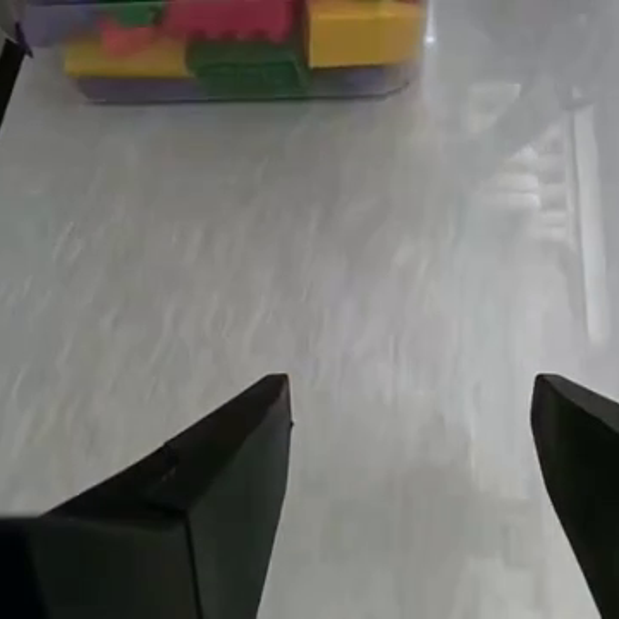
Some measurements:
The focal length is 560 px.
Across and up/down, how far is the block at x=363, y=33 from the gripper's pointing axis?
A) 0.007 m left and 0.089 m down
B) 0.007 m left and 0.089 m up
B)
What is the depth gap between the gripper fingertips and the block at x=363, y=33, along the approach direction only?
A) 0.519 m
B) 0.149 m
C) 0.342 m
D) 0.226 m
D)
